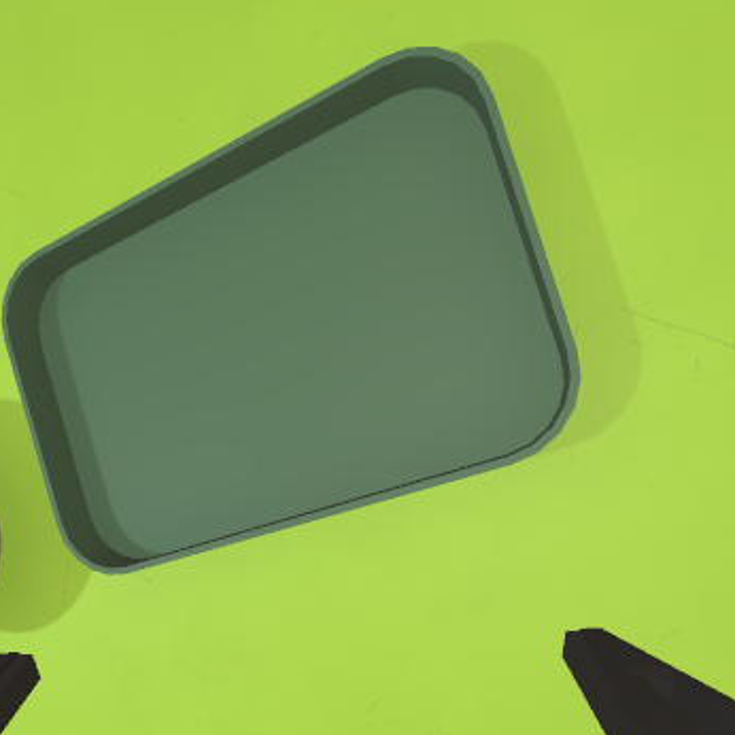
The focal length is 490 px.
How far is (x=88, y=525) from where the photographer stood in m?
0.29

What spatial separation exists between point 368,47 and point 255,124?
0.232ft

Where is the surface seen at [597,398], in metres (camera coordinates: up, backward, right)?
(-0.018, -0.240, 0.109)

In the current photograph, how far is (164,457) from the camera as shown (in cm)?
29.1

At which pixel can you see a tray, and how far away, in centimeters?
(296, 323), 28.0 centimeters

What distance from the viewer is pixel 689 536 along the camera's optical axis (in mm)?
222

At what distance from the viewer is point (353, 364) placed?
0.882 feet

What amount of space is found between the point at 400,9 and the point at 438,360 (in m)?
0.18

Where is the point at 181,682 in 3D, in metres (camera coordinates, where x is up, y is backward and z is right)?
(-0.199, -0.274, -0.117)

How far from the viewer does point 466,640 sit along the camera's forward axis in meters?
0.24

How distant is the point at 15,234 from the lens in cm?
34.2

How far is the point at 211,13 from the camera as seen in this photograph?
320 mm

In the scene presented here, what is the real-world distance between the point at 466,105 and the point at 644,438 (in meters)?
0.18

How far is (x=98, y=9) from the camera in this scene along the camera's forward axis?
34.1 cm
